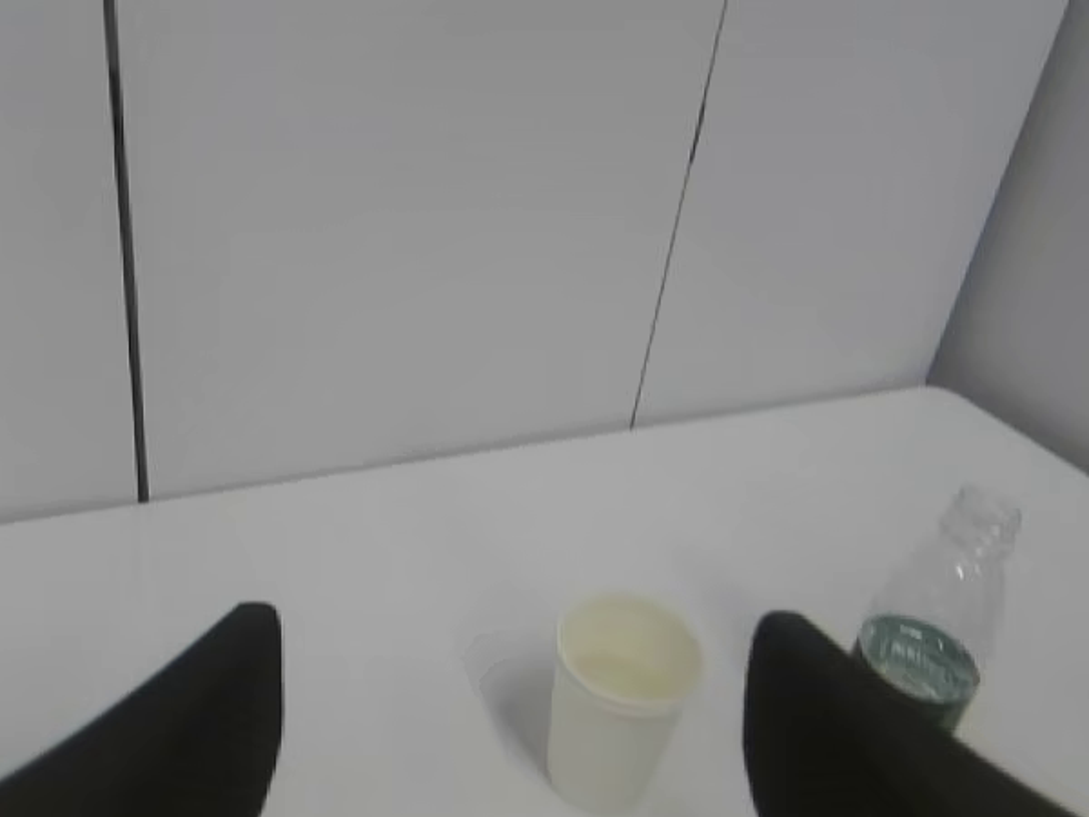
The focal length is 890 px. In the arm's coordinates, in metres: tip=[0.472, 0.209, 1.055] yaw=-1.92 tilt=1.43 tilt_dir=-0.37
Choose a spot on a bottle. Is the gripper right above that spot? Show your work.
Bottle: at (933, 618)
Where the gripper would land: below the picture
Gap right in the picture ≈ 0.225 m
Gap up in the picture ≈ 0.245 m
Picture right, in the arm's axes = (cos(yaw), sin(yaw)) = (cos(-1.92), sin(-1.92)) = (-0.342, -0.940)
Picture up, in the arm's axes = (-sin(yaw), cos(yaw)) = (0.940, -0.342)
Move = gap right × picture right + gap up × picture up = 0.225 × (-0.342, -0.940) + 0.245 × (0.940, -0.342) = (0.153, -0.295) m
Target = tip + move = (0.472, 0.209) + (0.153, -0.295) = (0.625, -0.086) m
Length of the move = √(0.153² + (-0.295)²) = 0.332 m
Lined up (within 0.02 m)? 0.332 ≥ 0.02, so no
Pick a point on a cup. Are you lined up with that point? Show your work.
Cup: at (627, 652)
Where the gripper would land: below the picture
Gap right in the picture ≈ 0.083 m
Gap up in the picture ≈ 0.259 m
Picture right, in the arm's axes = (cos(yaw), sin(yaw)) = (cos(-1.92), sin(-1.92)) = (-0.342, -0.940)
Picture up, in the arm's axes = (-sin(yaw), cos(yaw)) = (0.940, -0.342)
Move = gap right × picture right + gap up × picture up = 0.083 × (-0.342, -0.940) + 0.259 × (0.940, -0.342) = (0.215, -0.167) m
Target = tip + move = (0.472, 0.209) + (0.215, -0.167) = (0.687, 0.042) m
Length of the move = √(0.215² + (-0.167)²) = 0.272 m
Lined up (within 0.02 m)? 0.272 ≥ 0.02, so no
